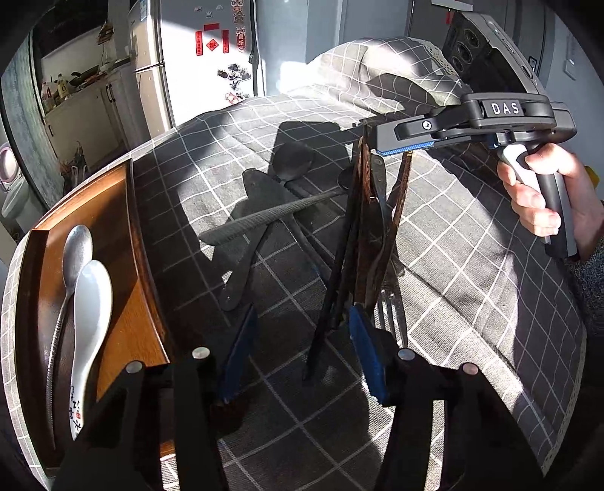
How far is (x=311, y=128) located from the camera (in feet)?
0.942

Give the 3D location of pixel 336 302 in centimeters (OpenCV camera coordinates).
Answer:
(2.2, 3.2, 13.8)

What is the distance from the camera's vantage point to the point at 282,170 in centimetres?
22.0

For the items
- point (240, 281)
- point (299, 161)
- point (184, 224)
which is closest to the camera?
point (240, 281)

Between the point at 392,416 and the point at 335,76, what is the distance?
55.7 cm

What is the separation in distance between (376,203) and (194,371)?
180mm

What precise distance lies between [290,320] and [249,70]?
38.09 inches

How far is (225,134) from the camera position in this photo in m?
0.272

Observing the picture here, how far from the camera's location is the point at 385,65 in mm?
298

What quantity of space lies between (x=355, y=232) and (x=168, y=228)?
150 millimetres

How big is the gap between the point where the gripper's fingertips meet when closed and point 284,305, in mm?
12

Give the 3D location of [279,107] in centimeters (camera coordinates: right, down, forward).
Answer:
(-3.3, -23.8, 33.3)

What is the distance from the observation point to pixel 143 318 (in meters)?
0.114

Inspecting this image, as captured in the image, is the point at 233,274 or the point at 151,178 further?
the point at 151,178

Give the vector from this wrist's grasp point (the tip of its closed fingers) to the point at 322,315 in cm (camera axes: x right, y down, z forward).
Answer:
(1.3, 0.4, 0.3)

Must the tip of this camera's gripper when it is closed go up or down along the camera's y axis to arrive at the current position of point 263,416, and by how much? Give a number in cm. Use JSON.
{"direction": "down", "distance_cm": 5.2}

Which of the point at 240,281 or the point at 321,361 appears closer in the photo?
the point at 321,361

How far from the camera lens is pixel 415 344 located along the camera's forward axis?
0.399 ft

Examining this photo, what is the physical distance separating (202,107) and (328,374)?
90.2 centimetres

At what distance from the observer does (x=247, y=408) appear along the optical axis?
9.9 centimetres

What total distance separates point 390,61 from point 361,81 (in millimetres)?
74

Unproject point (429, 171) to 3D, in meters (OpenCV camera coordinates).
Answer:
(0.156, -0.095, 0.238)

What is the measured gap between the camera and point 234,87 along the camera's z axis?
2.345ft

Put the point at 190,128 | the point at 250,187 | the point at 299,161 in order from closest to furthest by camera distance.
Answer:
the point at 250,187, the point at 299,161, the point at 190,128

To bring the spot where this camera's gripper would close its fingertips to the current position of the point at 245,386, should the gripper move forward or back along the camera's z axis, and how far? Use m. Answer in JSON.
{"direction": "back", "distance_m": 0.024}

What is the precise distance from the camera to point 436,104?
0.244m
